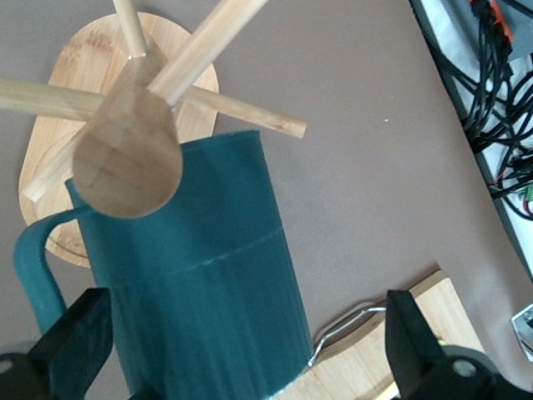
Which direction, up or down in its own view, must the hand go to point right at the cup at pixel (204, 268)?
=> up
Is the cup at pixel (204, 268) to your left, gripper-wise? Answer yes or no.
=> yes
